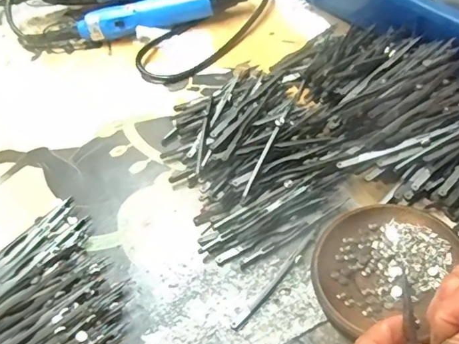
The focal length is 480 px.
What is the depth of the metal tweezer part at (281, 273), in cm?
37.8
